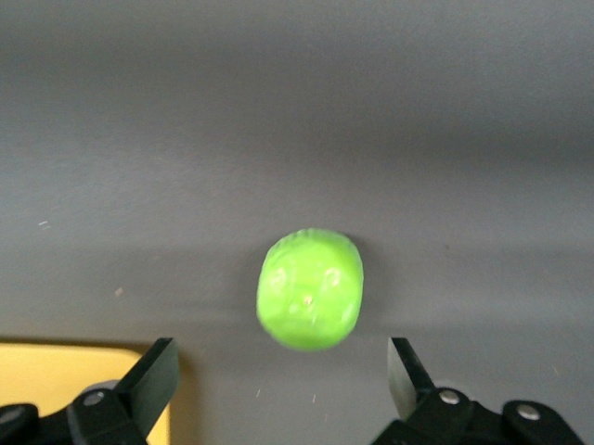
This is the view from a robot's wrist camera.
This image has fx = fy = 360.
So how far away from us is the apple near column 308, row 290 in this picture? Answer: 198 mm.
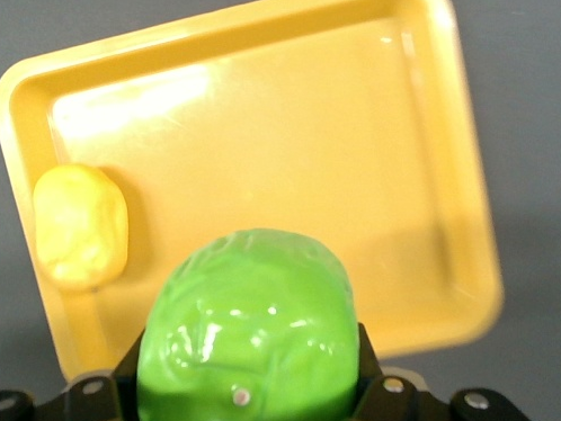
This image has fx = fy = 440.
So how far away from us is the tray near column 283, row 148 in this picture? Answer: 329 mm.
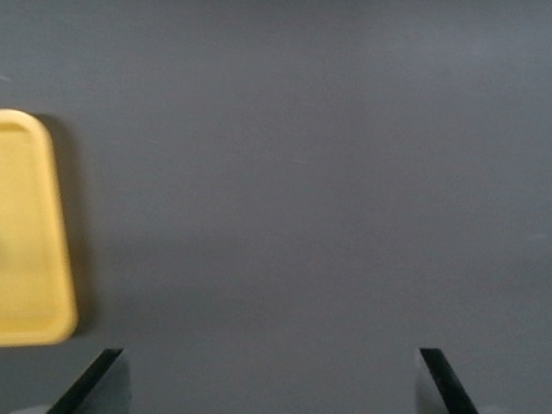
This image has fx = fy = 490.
So how far away from us is the tray near column 41, row 244 in this picture? Answer: 571 mm.
